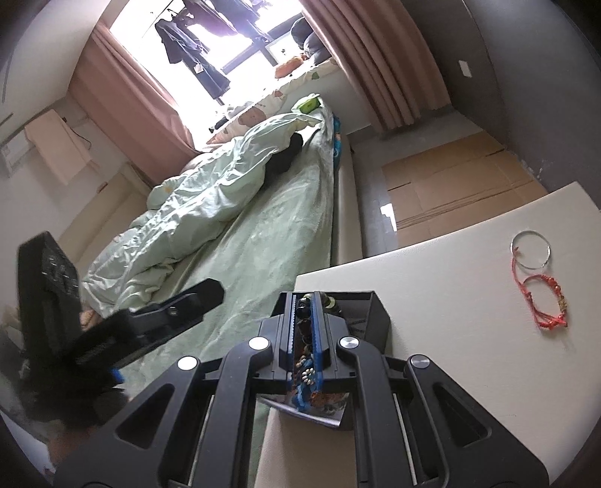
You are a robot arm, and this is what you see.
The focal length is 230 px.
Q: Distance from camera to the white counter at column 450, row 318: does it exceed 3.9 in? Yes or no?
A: yes
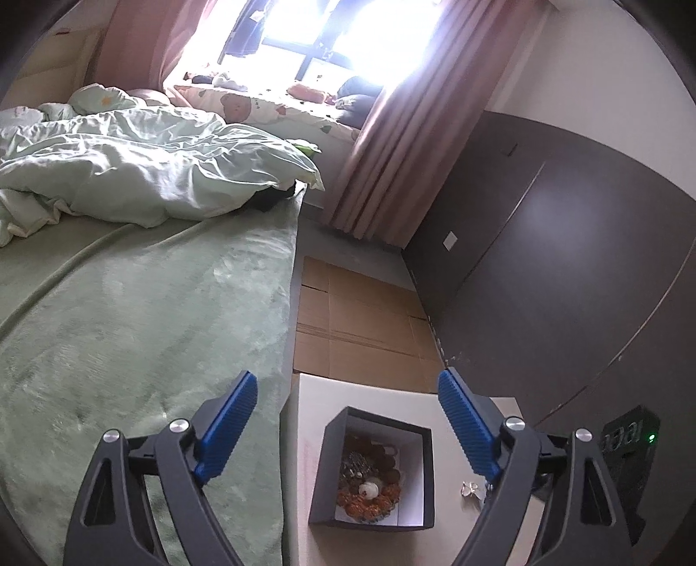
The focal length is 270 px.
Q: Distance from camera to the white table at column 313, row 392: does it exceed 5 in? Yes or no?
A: yes
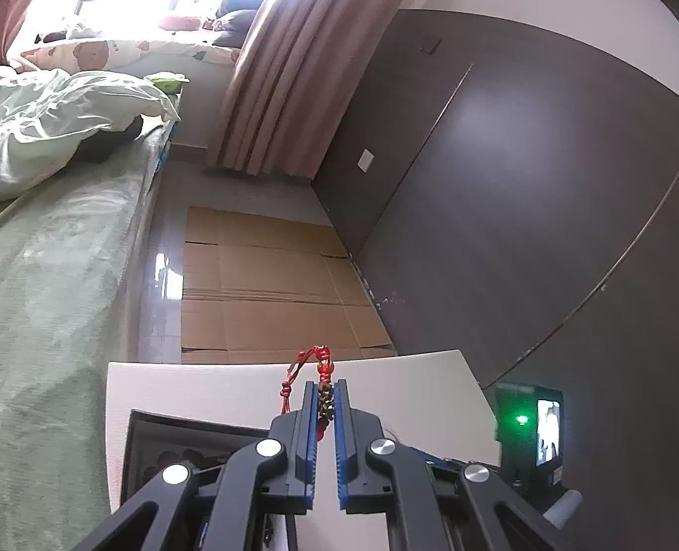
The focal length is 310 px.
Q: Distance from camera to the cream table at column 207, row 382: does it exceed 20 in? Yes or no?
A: no
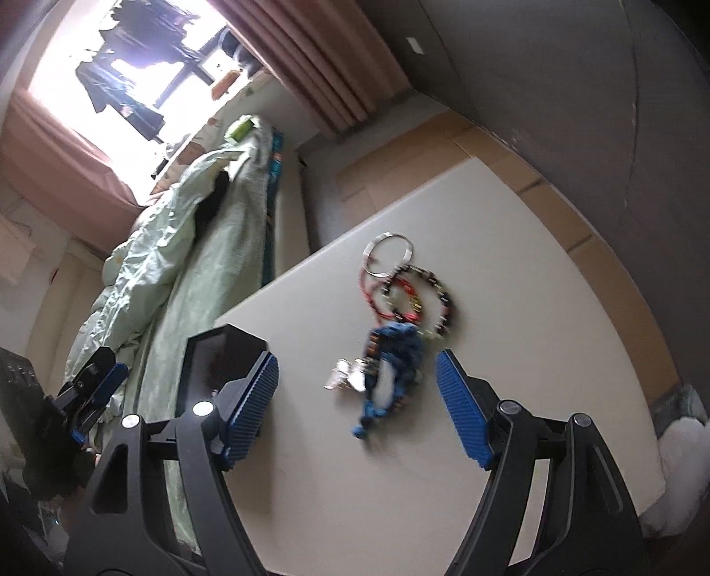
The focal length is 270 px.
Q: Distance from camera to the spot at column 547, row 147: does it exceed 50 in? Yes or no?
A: no
